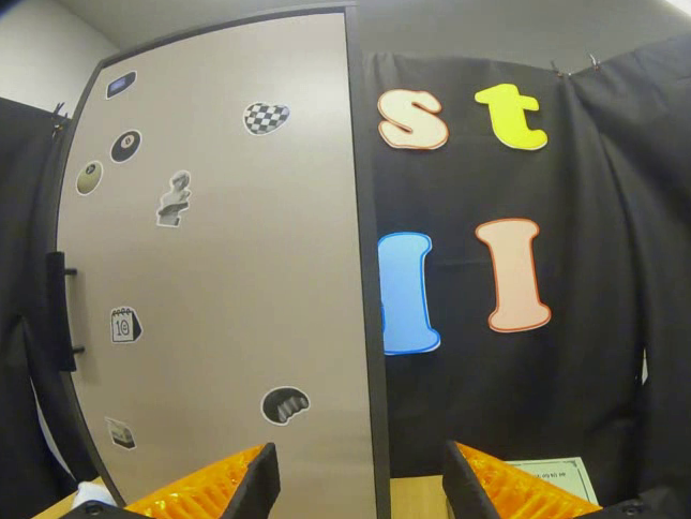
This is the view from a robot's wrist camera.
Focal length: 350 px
The surface at 342,47 is how far from the camera?
Options: 32.4 centimetres | 18.9 centimetres
32.4 centimetres
The surface at 537,355 closer than 200 centimetres to the lens?
Options: No | Yes
Yes
does the camera sit more than 30 centimetres from the surface at 550,404
Options: Yes | No
Yes
Okay, the surface at 356,319 versus the surface at 468,199: which one's closer to the camera?
Options: the surface at 468,199 | the surface at 356,319
the surface at 356,319
Estimate, in the real 3D scene, the distance from the surface at 468,199 to the surface at 342,47.
Options: 32.6 centimetres | 62.0 centimetres
62.0 centimetres
how far between the surface at 537,355 and the surface at 356,319
Options: 140.4 centimetres | 73.6 centimetres
73.6 centimetres
How far does the surface at 622,296 lie from the point of view of this shot?
Options: 105.6 centimetres | 58.6 centimetres
58.6 centimetres
